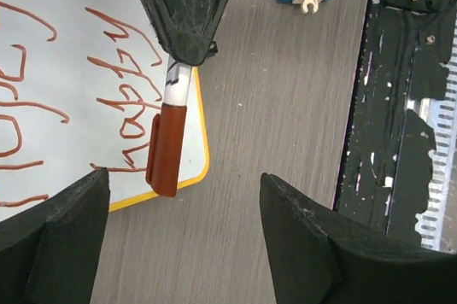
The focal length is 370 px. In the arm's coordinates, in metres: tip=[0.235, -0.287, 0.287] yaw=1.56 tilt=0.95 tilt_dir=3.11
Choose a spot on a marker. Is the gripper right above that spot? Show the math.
Marker: pixel (167, 123)
Going straight down, the gripper lands at: (183, 177)
Error right in the picture: about -0.006 m
Error up in the picture: about 0.023 m
Picture right, in the arm's axes = (cos(yaw), sin(yaw)) = (cos(1.56), sin(1.56)) = (0.011, 1.000)
Picture up, in the arm's axes = (-sin(yaw), cos(yaw)) = (-1.000, 0.011)
Move = error right * picture right + error up * picture up = -0.006 * (0.011, 1.000) + 0.023 * (-1.000, 0.011) = (-0.023, -0.006) m
New position = tip + move = (0.235, -0.287) + (-0.023, -0.006) = (0.212, -0.293) m
Length of the move = sqrt((-0.023)^2 + (-0.006)^2) = 0.024 m
Lined up (within 0.02 m)? 0.024 >= 0.02, so no
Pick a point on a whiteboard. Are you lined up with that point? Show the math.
Whiteboard: pixel (14, 73)
Going straight down, the gripper lands at: (183, 177)
Error right in the picture: about -0.114 m
Error up in the picture: about 0.067 m
Picture right, in the arm's axes = (cos(yaw), sin(yaw)) = (cos(1.56), sin(1.56)) = (0.011, 1.000)
Picture up, in the arm's axes = (-sin(yaw), cos(yaw)) = (-1.000, 0.011)
Move = error right * picture right + error up * picture up = -0.114 * (0.011, 1.000) + 0.067 * (-1.000, 0.011) = (-0.068, -0.113) m
New position = tip + move = (0.235, -0.287) + (-0.068, -0.113) = (0.167, -0.400) m
Length of the move = sqrt((-0.068)^2 + (-0.113)^2) = 0.132 m
Lined up (within 0.02 m)? 0.132 >= 0.02, so no
